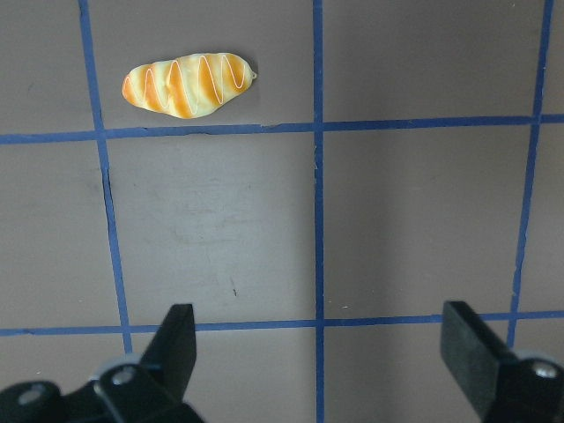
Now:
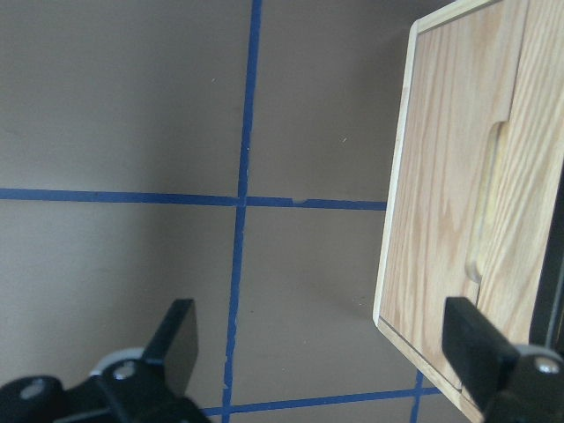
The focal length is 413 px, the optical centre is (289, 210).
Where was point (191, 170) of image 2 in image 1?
[492, 94]
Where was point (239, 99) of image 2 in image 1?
[537, 21]
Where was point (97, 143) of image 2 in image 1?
[413, 77]
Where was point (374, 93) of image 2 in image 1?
out of view
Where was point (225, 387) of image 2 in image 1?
[513, 294]
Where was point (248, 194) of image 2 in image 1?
[542, 112]
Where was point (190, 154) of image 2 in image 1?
[491, 79]
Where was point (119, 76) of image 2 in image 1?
[433, 14]
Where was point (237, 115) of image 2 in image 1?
[535, 36]
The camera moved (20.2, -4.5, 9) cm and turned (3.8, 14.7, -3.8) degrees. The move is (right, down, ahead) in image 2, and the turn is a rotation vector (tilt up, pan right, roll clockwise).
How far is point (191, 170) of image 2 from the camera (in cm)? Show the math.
Same point in image 1: (492, 94)
Lens distortion: small
With the camera's turn undone = (492, 94) rotated by (-3.8, -14.7, 3.8) degrees = (376, 141)
Disparity in x = 376 − 191 = 185 px
Pixels from centre = 376 − 289 = 87 px
Depth = (focal length × move right − pixels from centre × move ahead) ÷ disparity = (413 × 20.2 − 87 × 9) ÷ 185 = (8342.6 − 783) ÷ 185 = 7559.6 ÷ 185 = 40.9 cm
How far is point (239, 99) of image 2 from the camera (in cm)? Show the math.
Same point in image 1: (537, 21)
Lens distortion: small
With the camera's turn undone = (537, 21) rotated by (-3.8, -14.7, 3.8) degrees = (415, 83)
Disparity in x = 415 − 239 = 176 px
Pixels from centre = 415 − 289 = 126 px
Depth = (focal length × move right − pixels from centre × move ahead) ÷ disparity = (413 × 20.2 − 126 × 9) ÷ 176 = (8342.6 − 1134) ÷ 176 = 7208.6 ÷ 176 = 41.0 cm
